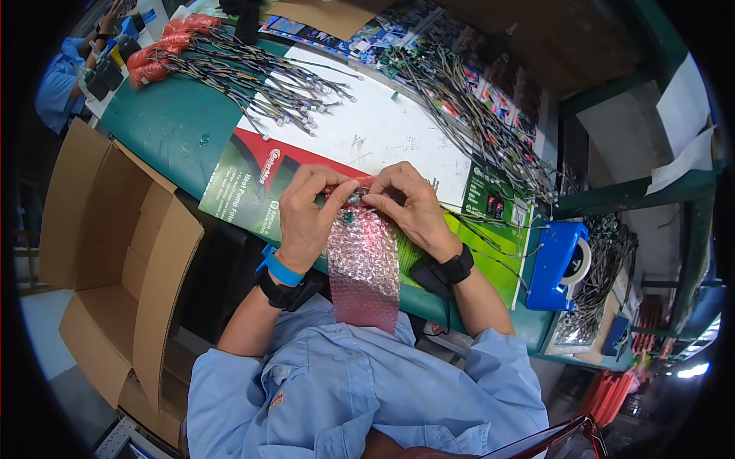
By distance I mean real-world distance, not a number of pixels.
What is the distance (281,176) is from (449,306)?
32.9cm

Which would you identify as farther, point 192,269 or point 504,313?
point 192,269

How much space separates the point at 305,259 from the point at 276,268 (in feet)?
0.136

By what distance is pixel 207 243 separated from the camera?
0.497 meters

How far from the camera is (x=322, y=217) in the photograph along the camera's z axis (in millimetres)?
267

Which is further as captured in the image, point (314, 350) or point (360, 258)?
point (360, 258)

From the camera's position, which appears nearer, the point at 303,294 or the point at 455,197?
the point at 303,294

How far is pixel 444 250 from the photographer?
285 mm

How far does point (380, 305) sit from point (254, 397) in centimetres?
22.7

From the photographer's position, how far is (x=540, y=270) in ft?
1.350

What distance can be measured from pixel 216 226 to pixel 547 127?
894mm

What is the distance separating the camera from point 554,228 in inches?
15.99

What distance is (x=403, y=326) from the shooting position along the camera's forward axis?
1.587 feet

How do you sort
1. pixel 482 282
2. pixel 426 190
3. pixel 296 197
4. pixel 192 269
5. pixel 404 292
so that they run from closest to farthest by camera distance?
pixel 296 197
pixel 426 190
pixel 482 282
pixel 404 292
pixel 192 269

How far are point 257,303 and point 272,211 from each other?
0.126 m

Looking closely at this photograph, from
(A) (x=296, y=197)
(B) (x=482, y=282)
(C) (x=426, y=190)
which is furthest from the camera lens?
(B) (x=482, y=282)

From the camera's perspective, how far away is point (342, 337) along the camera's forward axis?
12.06 inches

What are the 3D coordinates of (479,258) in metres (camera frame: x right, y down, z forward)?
(0.189, 0.058, 0.389)

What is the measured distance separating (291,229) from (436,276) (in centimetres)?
20.6

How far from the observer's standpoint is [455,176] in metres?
0.386

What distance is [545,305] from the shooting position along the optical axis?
1.251 ft

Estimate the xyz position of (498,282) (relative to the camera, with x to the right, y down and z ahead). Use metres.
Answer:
(0.239, 0.108, 0.401)

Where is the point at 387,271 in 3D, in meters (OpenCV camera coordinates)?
(0.018, 0.065, 0.330)
